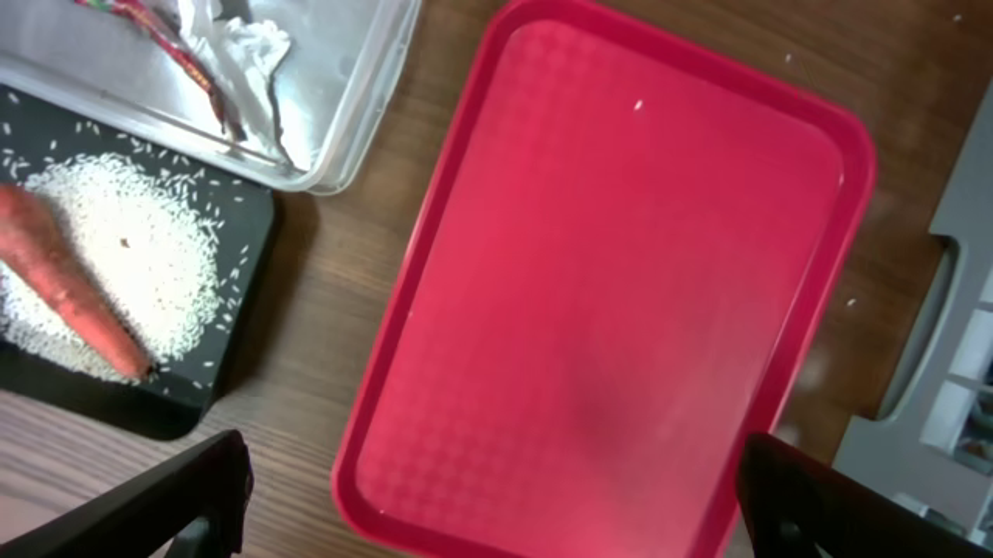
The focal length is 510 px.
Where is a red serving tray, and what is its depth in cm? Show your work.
Pixel: (649, 191)
Opposite edges: (412, 245), (788, 386)
Size in pixels = √((788 - 412)² + (386 - 245)²) = 402 px
Physical size ≈ 29.7 cm
Depth = focal length × physical size / size in pixels = 510 × 29.7 / 402 = 37.7 cm
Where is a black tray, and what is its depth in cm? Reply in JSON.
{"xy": [157, 409], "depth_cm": 34.4}
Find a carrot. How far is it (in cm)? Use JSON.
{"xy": [36, 254], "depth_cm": 31.3}
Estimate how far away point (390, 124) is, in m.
0.352
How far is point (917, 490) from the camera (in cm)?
33.3
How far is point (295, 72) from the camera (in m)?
0.340
